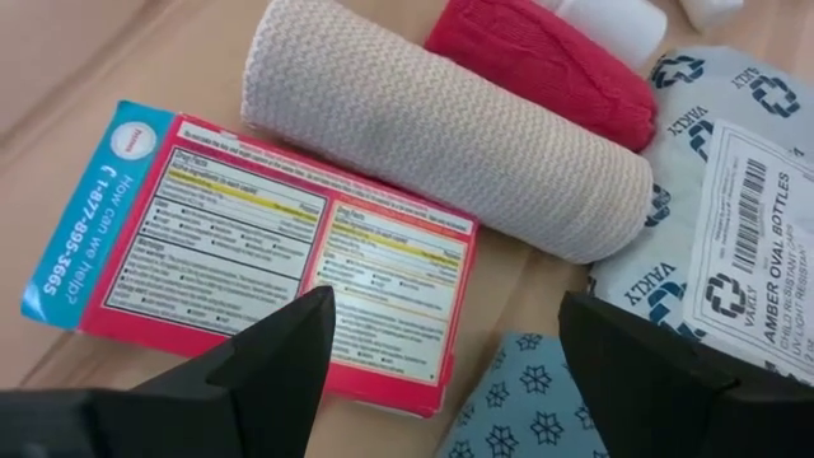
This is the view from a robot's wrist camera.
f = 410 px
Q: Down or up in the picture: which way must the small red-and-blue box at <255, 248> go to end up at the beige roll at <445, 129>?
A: Up.
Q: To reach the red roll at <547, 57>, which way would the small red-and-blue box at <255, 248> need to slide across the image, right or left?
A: Right.
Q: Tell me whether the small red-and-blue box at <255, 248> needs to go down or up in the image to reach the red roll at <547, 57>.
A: Up.
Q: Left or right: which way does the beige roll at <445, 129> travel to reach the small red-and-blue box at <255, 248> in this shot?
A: Left.
